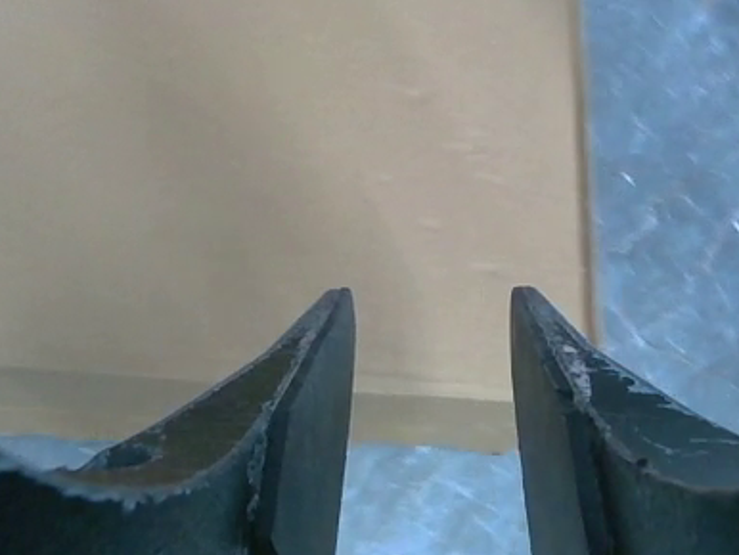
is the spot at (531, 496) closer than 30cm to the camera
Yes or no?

Yes

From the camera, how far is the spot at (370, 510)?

27.0cm

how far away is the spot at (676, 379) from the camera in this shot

34.4cm

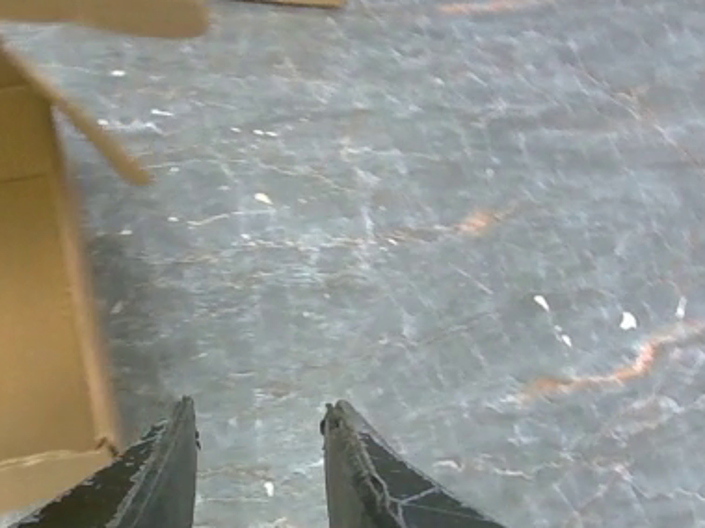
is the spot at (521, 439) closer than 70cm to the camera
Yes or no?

Yes

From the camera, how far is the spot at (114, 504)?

8.6cm

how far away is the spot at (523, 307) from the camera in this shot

39.9cm

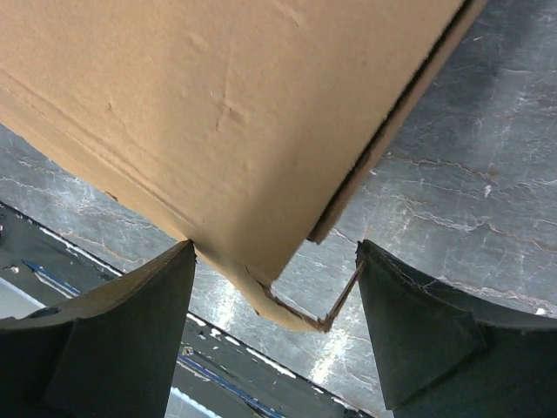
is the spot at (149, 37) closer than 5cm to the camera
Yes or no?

No

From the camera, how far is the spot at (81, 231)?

32.1cm

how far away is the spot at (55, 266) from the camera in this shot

36.0cm

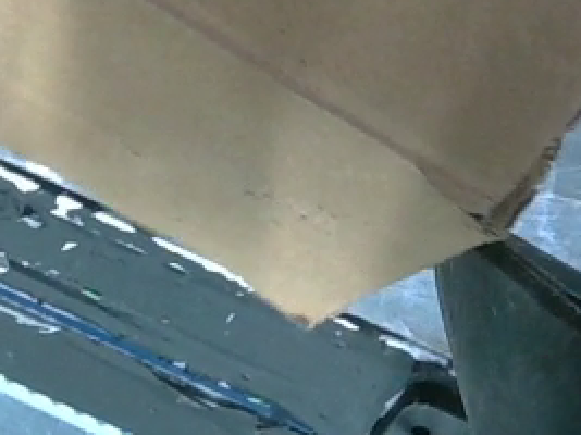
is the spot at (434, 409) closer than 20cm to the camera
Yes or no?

No

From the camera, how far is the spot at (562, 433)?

10.5cm

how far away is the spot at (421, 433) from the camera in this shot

30.5cm

